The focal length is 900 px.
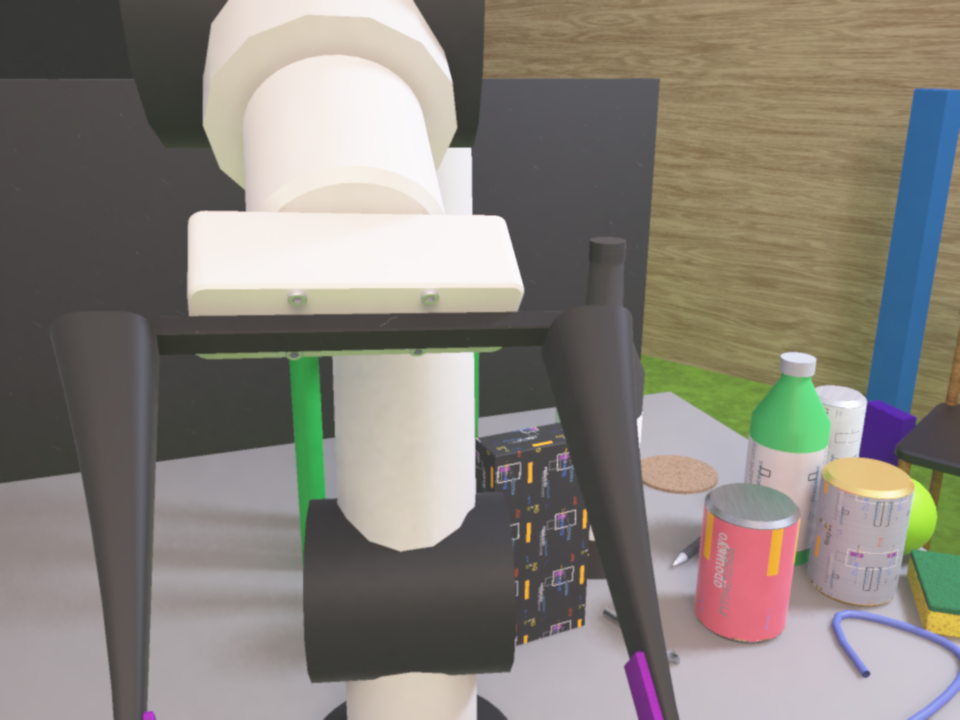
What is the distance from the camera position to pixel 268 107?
257 mm

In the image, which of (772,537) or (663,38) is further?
(663,38)

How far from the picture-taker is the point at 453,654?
0.487 m

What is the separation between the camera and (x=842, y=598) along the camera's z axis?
0.773 meters

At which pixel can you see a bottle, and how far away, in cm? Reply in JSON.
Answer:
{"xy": [791, 442], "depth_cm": 79.4}

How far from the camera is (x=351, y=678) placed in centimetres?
50.1

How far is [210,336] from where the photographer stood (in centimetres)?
22.4

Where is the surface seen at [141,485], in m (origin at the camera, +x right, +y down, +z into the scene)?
(-0.072, 0.027, 0.191)

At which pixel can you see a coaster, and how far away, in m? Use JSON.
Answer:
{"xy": [678, 474], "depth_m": 1.006}

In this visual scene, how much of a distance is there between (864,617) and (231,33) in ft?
2.294

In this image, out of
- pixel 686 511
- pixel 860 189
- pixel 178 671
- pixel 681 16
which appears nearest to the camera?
pixel 178 671

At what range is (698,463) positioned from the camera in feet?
3.391

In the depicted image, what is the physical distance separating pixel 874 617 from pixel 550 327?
0.632m

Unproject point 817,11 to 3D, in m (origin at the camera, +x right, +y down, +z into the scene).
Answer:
(1.258, -1.299, 3.357)

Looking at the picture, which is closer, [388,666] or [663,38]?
[388,666]

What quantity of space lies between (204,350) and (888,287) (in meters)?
2.806

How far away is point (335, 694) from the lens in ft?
2.174

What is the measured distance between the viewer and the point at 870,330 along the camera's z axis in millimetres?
3513

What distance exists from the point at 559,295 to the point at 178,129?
3.241ft
